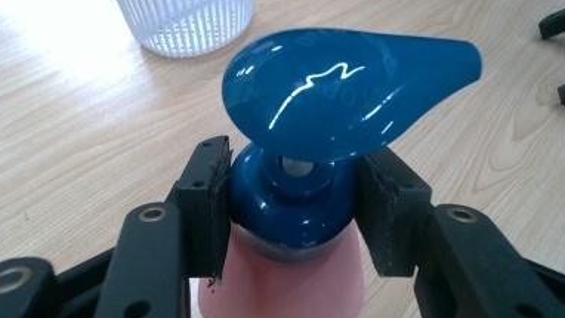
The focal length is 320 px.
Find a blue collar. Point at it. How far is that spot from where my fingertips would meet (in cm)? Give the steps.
Where the fingertips would meet: at (297, 172), depth ≈ 11.2 cm
Blue collar: at (289, 204), depth ≈ 9.1 cm
Ahead = object depth - fingertip depth = 9.1 - 11.2 = -2.1 cm
Right of the fingertips ≈ -0.4 cm
Down from the fingertips ≈ 0.9 cm
Straight-line distance = √(ahead² + right² + down²) = √((-2.1)² + (-0.4)² + 0.9²) = 2.3 cm
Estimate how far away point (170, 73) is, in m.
0.302
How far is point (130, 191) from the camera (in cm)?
23.9
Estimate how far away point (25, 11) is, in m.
0.346
